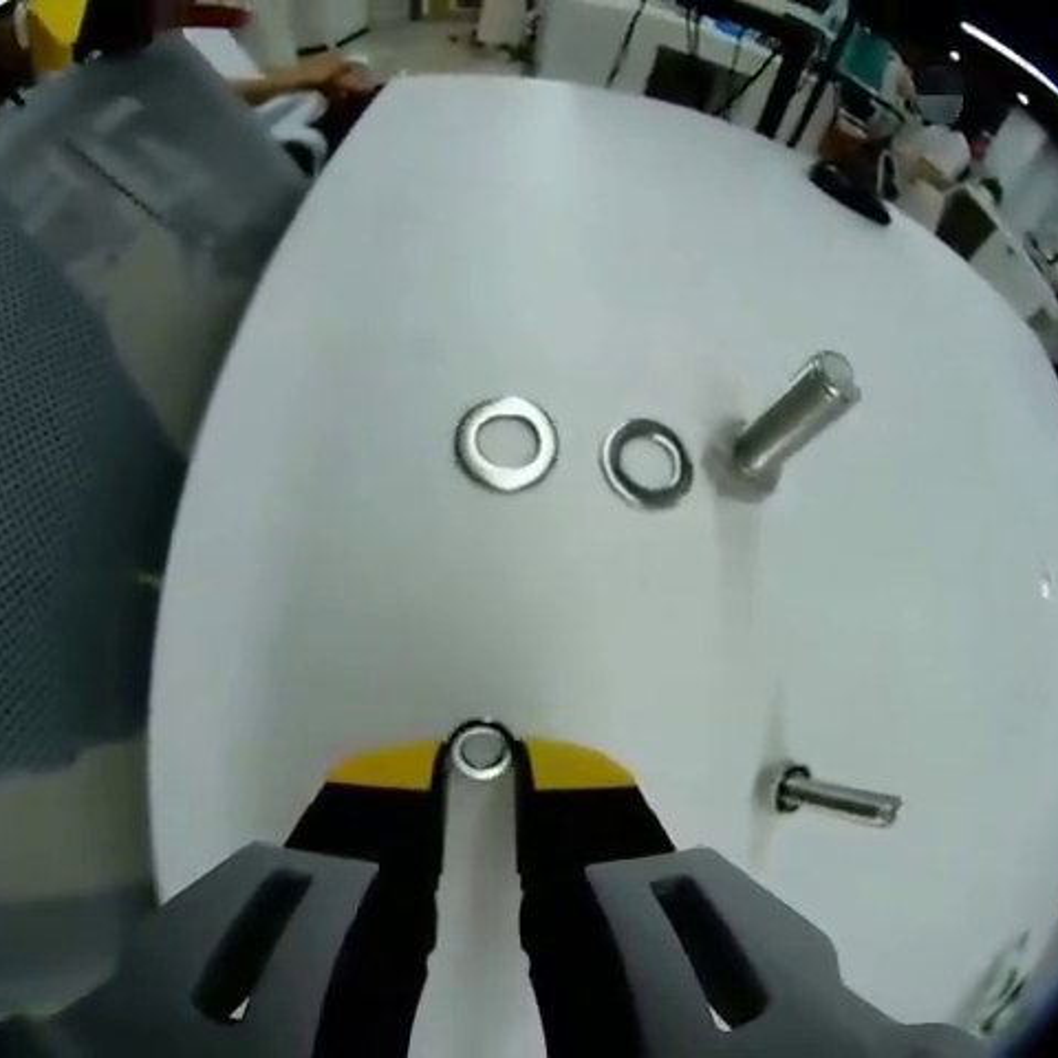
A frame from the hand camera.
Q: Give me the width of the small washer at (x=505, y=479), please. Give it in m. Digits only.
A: 0.034
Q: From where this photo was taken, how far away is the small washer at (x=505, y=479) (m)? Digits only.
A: 0.153
